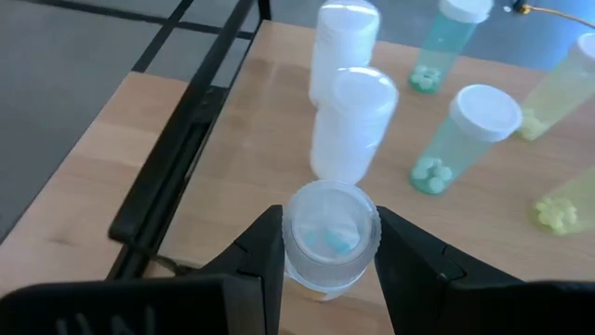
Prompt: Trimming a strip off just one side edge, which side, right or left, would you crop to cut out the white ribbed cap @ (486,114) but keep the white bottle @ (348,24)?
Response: right

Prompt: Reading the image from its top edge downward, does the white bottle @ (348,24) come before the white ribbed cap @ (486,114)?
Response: yes

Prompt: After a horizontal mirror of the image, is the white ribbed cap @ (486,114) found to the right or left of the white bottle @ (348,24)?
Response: left

